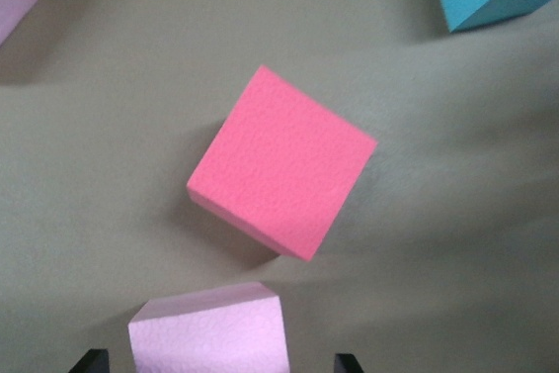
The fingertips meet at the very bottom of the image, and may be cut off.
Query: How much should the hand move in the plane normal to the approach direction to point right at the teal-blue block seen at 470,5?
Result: 5.4 inches to the right, 7.2 inches up
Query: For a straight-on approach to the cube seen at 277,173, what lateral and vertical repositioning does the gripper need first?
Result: 0.9 inches to the right, 3.3 inches up
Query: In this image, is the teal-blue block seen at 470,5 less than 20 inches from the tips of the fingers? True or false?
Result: true
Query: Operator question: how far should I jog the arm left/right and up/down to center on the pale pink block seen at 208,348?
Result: 0.2 inches to the left, 0.6 inches up
